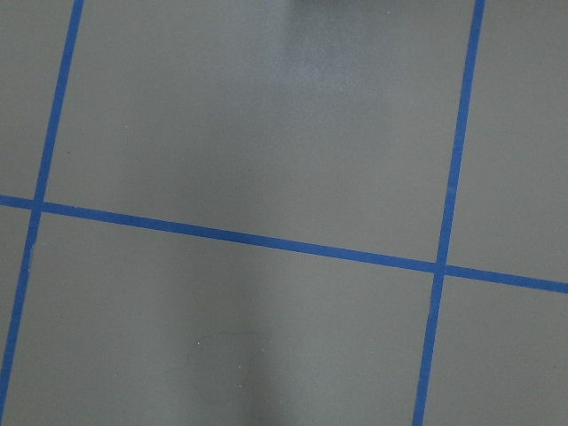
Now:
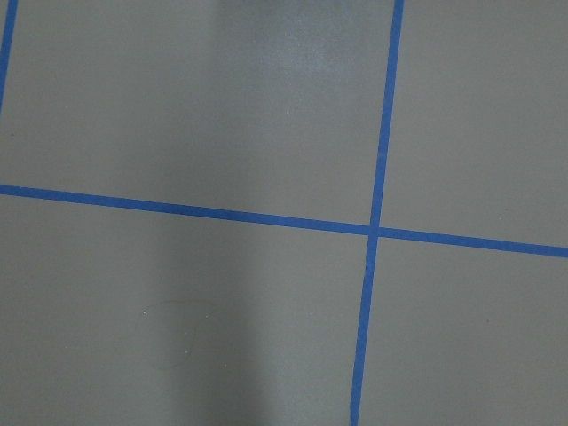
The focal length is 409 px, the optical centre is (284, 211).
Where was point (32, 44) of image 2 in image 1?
[93, 61]
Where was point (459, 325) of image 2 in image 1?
[525, 371]
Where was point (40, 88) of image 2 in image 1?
[100, 106]
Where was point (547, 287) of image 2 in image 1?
out of view
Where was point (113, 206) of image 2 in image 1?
[170, 231]
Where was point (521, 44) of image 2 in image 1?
out of view
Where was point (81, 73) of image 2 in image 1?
[143, 92]
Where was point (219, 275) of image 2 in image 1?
[277, 308]
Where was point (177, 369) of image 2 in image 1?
[230, 405]
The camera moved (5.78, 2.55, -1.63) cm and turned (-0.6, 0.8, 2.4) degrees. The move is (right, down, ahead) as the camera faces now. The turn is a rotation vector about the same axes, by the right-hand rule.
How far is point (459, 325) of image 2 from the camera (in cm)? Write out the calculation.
Same point in image 1: (525, 371)
Lens distortion: small
With the camera's turn undone = (525, 371) rotated by (0.6, -0.8, -2.4) degrees = (523, 355)
Disparity in x = 523 - 459 = 64 px
Pixels from centre = 523 - 284 = 239 px
Depth = (focal length · move right - pixels from centre · move ahead) / disparity = (409 · 5.78 - 239 · (-1.63)) / 64 = (2364.02 - (-389.57)) / 64 = 2753.59 / 64 = 43.0 cm
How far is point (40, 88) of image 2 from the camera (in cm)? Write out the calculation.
Same point in image 1: (100, 106)
Lens distortion: small
With the camera's turn undone = (100, 106) rotated by (0.6, -0.8, -2.4) degrees = (88, 109)
Disparity in x = 88 - 40 = 48 px
Pixels from centre = 88 - 284 = -196 px
Depth = (focal length · move right - pixels from centre · move ahead) / disparity = (409 · 5.78 - (-196) · (-1.63)) / 48 = (2364.02 - 319.48) / 48 = 2044.54 / 48 = 42.6 cm
